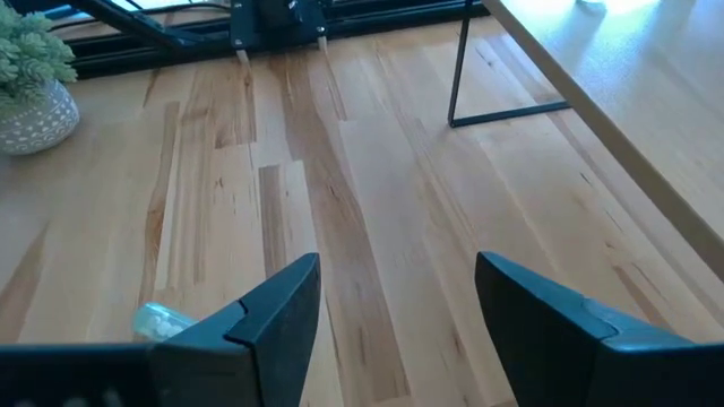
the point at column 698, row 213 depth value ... 13.9 cm
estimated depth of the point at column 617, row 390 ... 5.4 cm
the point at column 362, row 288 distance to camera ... 28.3 cm
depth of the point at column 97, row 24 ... 53.1 cm
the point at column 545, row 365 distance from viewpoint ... 7.2 cm
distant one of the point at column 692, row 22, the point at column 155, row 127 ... the point at column 155, row 127
